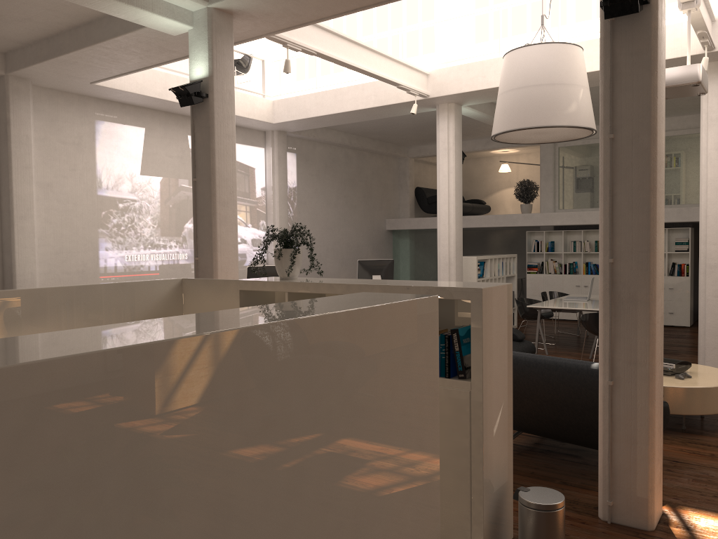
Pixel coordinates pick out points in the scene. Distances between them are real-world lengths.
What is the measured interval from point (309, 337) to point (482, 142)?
17.2 meters

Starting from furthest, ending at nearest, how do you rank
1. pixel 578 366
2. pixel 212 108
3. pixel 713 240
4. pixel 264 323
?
1. pixel 713 240
2. pixel 212 108
3. pixel 578 366
4. pixel 264 323

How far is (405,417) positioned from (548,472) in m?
3.27

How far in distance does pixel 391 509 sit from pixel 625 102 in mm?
3444

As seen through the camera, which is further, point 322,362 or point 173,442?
point 322,362

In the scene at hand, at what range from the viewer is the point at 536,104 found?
7.87 m

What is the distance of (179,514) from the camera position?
6.92ft

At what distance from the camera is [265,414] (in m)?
2.45

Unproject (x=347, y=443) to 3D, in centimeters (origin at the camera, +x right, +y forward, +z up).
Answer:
(-5, 291, -81)

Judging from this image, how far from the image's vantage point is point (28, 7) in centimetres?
805

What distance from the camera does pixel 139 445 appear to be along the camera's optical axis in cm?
198

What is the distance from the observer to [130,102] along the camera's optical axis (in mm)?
11985

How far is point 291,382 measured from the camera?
258 cm

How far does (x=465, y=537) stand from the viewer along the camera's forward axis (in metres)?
4.29

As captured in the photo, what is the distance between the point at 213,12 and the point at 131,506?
6590 mm

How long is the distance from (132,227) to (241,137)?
371 cm

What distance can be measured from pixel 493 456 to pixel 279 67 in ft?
43.2

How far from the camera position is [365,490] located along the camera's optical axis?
3.04 metres

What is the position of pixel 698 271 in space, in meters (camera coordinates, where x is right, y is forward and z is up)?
(9.12, 16.74, -0.07)

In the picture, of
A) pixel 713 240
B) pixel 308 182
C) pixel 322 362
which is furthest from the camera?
pixel 308 182

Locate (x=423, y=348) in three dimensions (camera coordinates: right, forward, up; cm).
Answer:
(36, 350, -44)

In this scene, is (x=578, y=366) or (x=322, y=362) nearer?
(x=322, y=362)

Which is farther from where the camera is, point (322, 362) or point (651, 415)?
point (651, 415)
